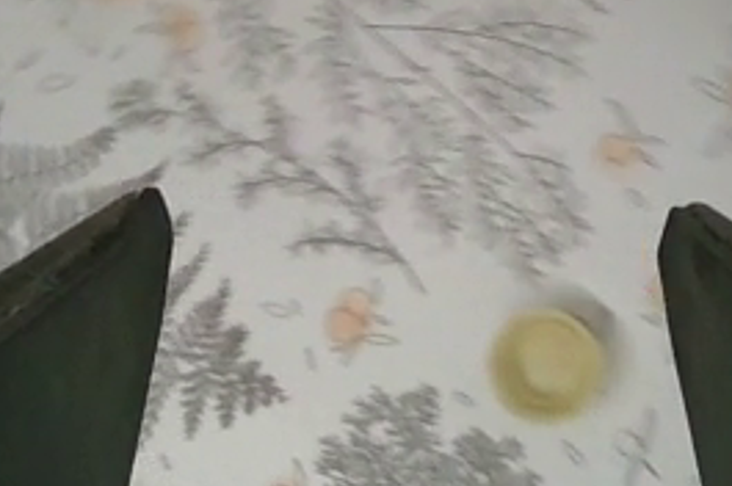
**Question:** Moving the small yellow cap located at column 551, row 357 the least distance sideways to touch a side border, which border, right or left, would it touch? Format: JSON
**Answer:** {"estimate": "right"}

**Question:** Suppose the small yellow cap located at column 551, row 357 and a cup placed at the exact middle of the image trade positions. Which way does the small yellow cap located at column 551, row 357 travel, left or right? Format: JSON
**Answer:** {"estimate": "left"}

